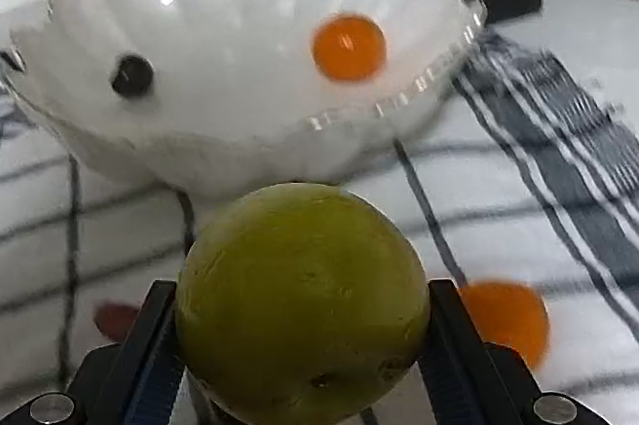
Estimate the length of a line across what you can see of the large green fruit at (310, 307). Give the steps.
Actual size ~ 4.5 cm
Edges: (175, 307), (430, 307)
Size in the image = 430 - 175 = 255 px
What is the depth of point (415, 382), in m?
0.216
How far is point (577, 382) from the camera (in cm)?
20.5
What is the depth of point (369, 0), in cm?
41.8
